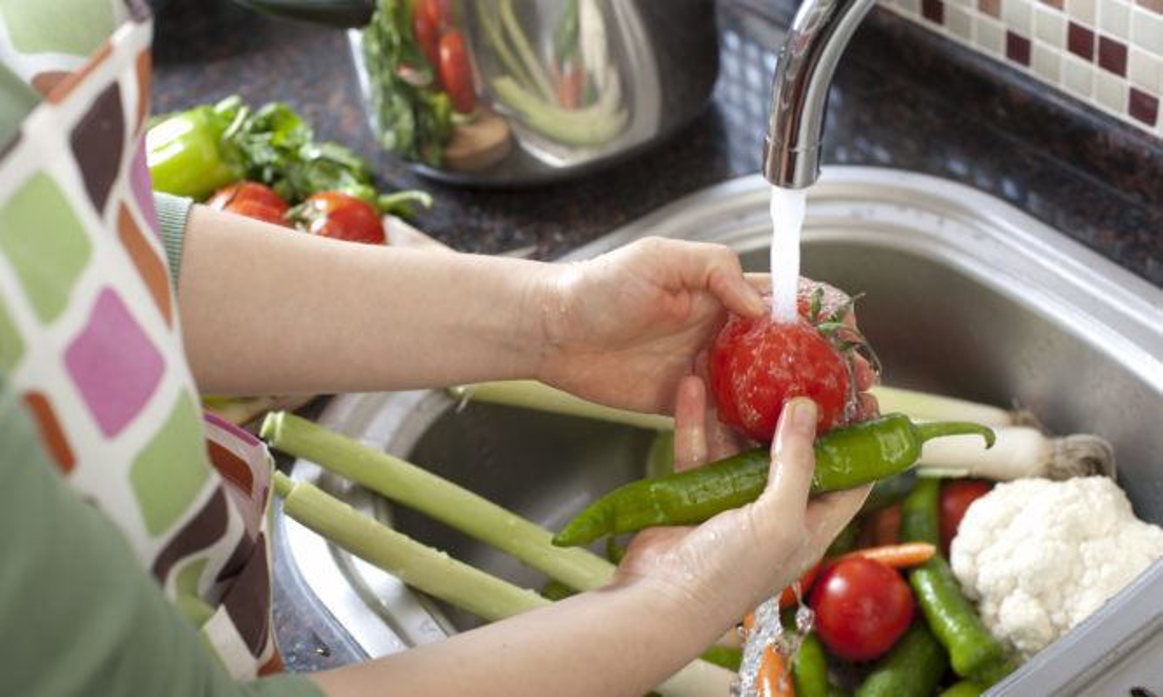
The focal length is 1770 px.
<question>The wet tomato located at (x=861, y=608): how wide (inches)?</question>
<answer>Something like 2.1 inches.</answer>
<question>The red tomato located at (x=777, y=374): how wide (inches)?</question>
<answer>Something like 2.7 inches.</answer>
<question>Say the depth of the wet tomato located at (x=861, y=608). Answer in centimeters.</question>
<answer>I'd say 91.1 centimeters.</answer>
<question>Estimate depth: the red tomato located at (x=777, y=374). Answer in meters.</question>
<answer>It's 0.797 meters away.</answer>
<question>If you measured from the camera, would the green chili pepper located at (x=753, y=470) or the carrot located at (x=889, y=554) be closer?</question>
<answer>The green chili pepper is nearer.</answer>
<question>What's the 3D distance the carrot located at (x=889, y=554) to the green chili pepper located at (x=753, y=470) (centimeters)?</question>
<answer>Approximately 15.8 centimeters.</answer>
